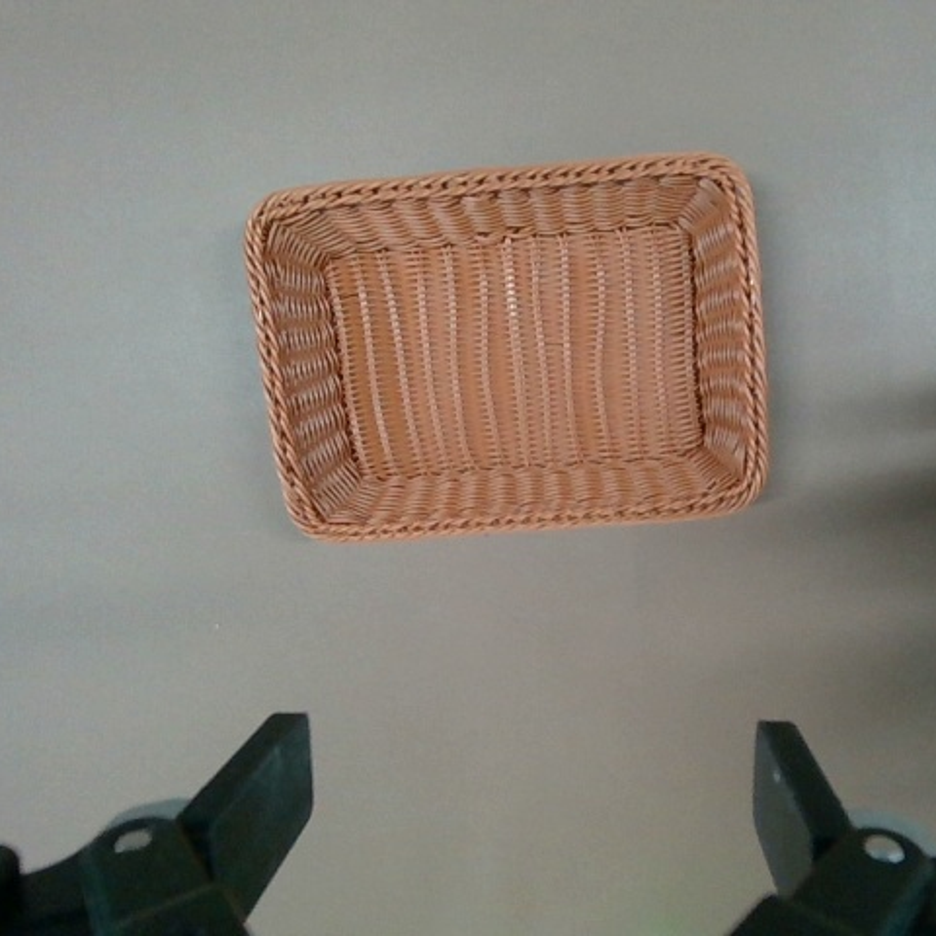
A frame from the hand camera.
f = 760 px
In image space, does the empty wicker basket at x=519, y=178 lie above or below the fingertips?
In the image, the empty wicker basket at x=519, y=178 is above the fingertips.

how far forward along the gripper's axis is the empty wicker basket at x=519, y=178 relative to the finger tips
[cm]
Along the gripper's pointing direction, the empty wicker basket at x=519, y=178 lies ahead of the fingertips by 35.7 cm.

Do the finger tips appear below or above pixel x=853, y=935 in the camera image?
In the camera image, the finger tips are above pixel x=853, y=935.

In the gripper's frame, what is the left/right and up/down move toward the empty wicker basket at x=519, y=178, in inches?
In the tool frame, pointing the fingers straight at the empty wicker basket at x=519, y=178 calls for a shift of 1.2 in to the left and 9.0 in up.

